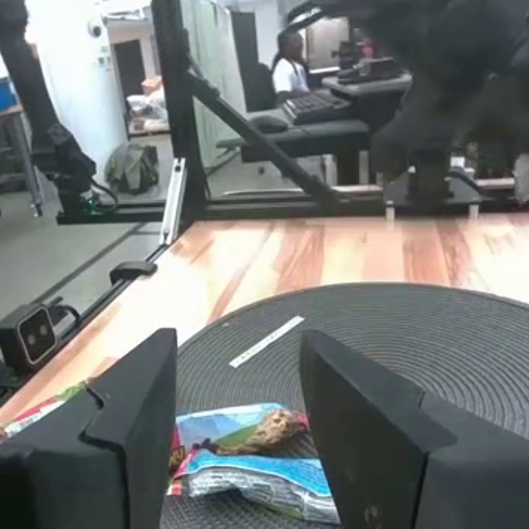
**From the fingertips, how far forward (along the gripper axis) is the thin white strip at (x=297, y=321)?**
0.321 m

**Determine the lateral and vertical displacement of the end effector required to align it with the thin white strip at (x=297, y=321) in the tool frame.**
0.088 m right, 0.160 m down

